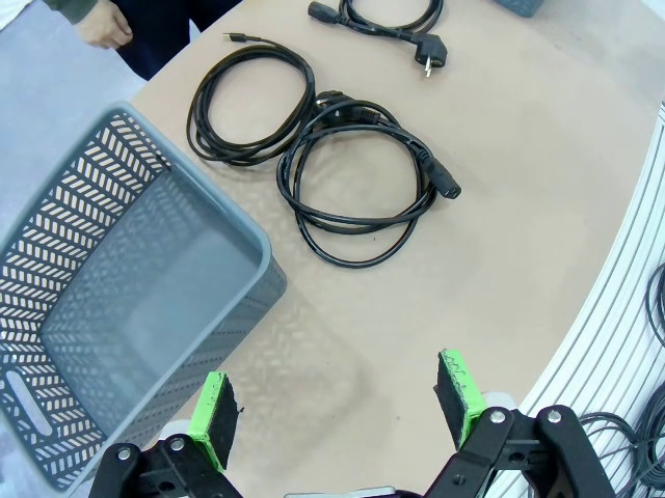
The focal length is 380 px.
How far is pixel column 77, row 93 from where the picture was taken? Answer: 53.1 inches
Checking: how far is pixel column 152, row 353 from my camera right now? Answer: 13.9 inches
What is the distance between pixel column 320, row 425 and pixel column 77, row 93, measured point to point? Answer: 70.8 inches
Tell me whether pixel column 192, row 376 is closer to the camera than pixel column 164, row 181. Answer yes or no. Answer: yes
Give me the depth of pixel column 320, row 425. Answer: 13.1 inches
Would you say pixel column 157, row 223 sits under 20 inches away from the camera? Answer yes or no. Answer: yes
